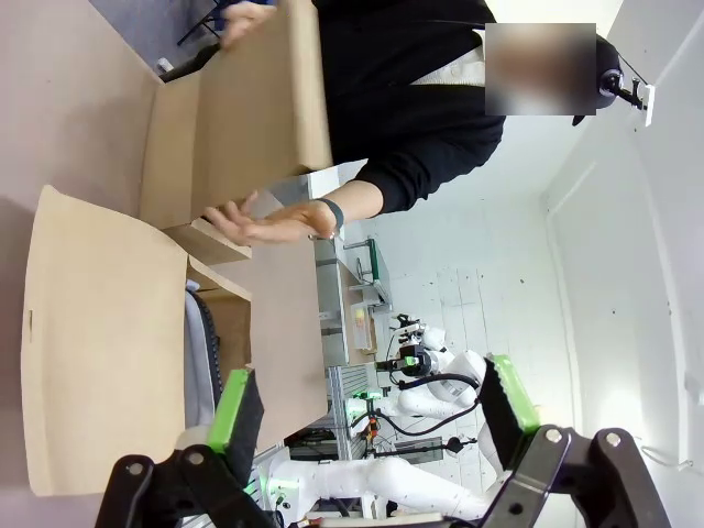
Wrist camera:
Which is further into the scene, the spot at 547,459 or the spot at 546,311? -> The spot at 546,311.
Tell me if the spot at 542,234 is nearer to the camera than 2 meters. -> No.
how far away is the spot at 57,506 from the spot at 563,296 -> Approx. 3.54 meters.
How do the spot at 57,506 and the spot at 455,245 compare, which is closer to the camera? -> The spot at 57,506.
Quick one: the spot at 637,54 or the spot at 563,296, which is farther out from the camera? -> The spot at 563,296.
